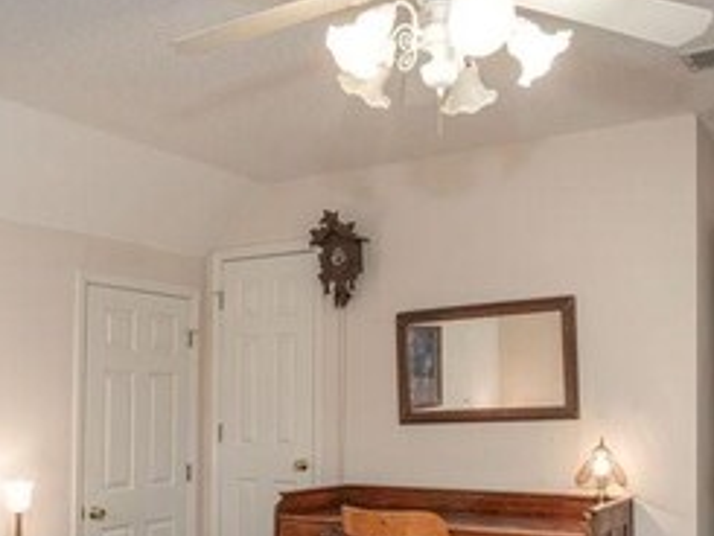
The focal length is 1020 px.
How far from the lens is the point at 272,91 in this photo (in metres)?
3.91

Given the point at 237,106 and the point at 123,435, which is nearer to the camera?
the point at 237,106

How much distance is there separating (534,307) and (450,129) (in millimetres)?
874

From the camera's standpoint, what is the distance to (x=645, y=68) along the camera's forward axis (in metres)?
3.81

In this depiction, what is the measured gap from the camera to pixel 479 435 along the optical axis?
15.7ft

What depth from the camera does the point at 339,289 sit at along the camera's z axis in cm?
513

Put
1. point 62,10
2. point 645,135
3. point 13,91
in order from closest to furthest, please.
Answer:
point 62,10 → point 13,91 → point 645,135

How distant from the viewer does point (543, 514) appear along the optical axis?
4476 mm

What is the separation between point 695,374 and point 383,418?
1.42 m

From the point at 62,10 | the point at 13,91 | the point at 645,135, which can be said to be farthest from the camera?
the point at 645,135

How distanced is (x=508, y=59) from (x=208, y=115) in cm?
123

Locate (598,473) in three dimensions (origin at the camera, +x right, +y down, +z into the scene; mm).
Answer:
(1001, 877, 4471)

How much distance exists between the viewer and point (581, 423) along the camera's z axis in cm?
458

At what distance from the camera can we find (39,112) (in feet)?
13.1

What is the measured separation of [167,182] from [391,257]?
1158 mm

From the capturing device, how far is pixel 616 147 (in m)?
4.62

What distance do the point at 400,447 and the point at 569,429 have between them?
813mm

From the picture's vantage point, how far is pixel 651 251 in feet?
14.9

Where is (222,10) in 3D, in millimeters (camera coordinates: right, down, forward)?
(-406, -760, 3063)

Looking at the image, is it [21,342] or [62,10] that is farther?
[21,342]

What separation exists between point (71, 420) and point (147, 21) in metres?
2.14

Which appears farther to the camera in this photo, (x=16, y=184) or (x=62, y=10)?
(x=16, y=184)

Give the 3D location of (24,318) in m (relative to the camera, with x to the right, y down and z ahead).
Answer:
(-1.47, 0.22, 4.37)
